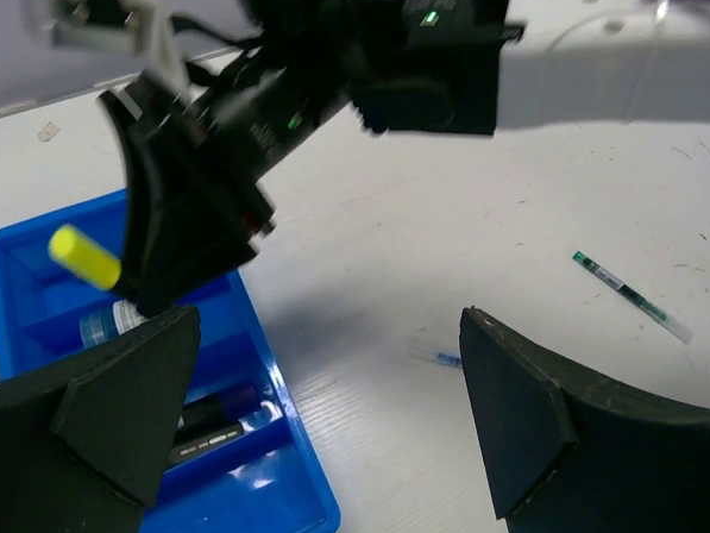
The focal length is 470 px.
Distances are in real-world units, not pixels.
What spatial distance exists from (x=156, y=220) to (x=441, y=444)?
319 mm

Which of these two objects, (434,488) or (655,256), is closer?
(434,488)

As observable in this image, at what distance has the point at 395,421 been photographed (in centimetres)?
43.3

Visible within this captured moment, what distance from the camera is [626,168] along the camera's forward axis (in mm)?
605

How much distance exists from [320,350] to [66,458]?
385 millimetres

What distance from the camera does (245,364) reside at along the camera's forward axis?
17.48 inches

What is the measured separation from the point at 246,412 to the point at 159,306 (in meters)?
0.178

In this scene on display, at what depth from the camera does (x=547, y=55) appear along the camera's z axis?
8.62 inches

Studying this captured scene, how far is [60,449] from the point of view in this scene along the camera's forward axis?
0.078 metres

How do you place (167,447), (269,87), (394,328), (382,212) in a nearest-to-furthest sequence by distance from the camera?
(167,447)
(269,87)
(394,328)
(382,212)

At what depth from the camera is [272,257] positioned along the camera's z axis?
50.8cm

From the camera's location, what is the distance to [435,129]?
247 millimetres

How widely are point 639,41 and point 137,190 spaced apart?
26.3cm

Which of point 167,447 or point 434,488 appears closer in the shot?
point 167,447

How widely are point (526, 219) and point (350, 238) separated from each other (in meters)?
0.211

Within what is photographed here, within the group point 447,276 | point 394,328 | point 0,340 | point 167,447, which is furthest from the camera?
point 447,276

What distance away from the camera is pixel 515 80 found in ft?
0.755

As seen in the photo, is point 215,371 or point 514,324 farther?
point 514,324

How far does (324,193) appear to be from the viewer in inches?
21.82

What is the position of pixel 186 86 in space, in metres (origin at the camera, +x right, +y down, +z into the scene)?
(-0.084, -0.089, 0.228)

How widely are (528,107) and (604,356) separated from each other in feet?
1.103

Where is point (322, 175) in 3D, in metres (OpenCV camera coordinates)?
(-0.039, -0.110, 0.566)

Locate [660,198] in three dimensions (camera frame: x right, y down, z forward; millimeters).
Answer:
(381, -85, 585)
